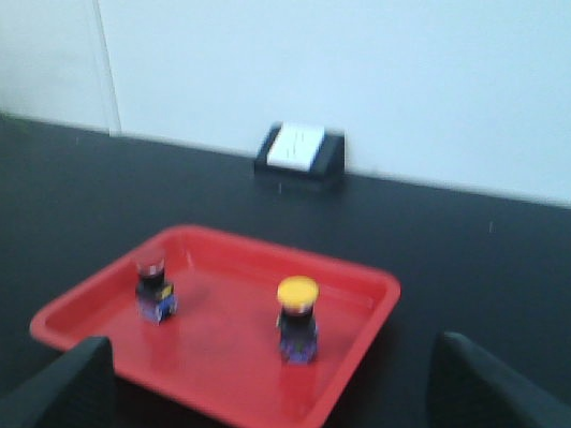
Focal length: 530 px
**Question:** Give me the range from the camera to the yellow button.
[A] 150 cm
[B] 49 cm
[C] 86 cm
**Answer:** [B]

**Question:** The gripper must shift which way to line up with the yellow button, left or right?
[A] left
[B] right
**Answer:** [B]

